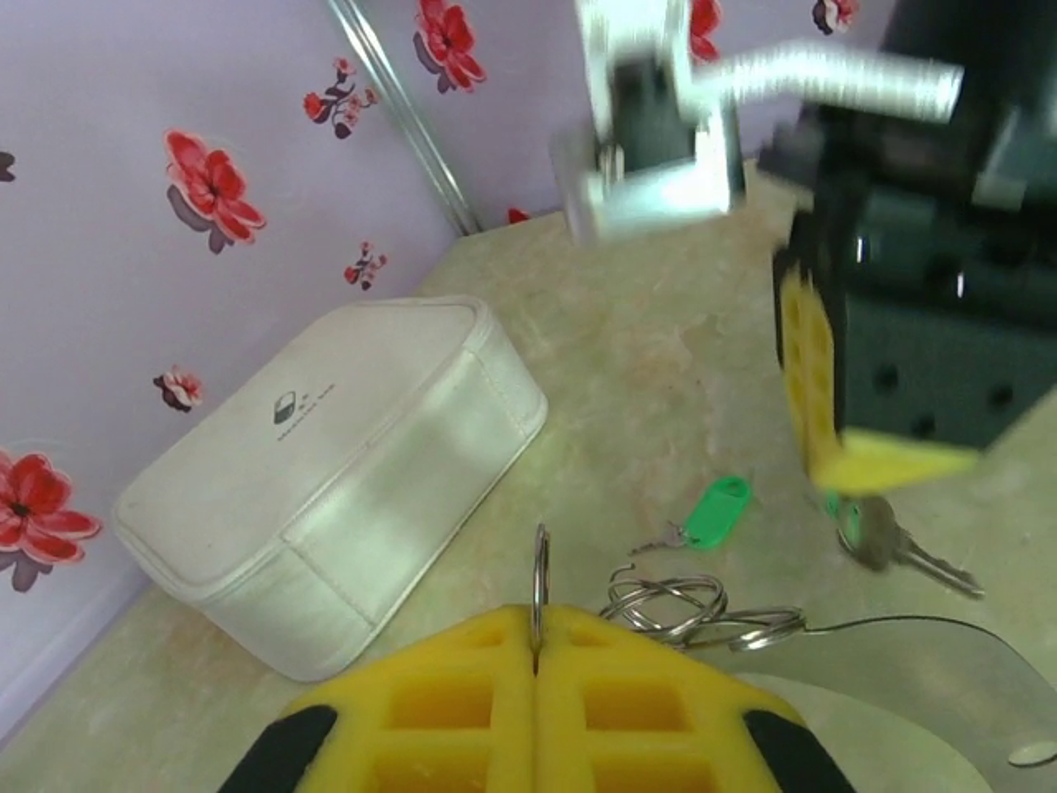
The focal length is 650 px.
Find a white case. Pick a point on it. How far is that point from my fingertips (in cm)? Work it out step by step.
Where the fingertips would meet: at (536, 599), depth: about 9.5 cm
White case: at (306, 504), depth: about 34.6 cm
Ahead = object depth - fingertip depth = 34.6 - 9.5 = 25.1 cm
Right of the fingertips: about -12.0 cm
Down from the fingertips: about 2.8 cm
Straight-line distance = sqrt(ahead^2 + right^2 + down^2) = sqrt(25.1^2 + (-12.0)^2 + 2.8^2) = 28.0 cm
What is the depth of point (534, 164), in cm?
81.8
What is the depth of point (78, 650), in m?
0.527
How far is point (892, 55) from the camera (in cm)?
14.0
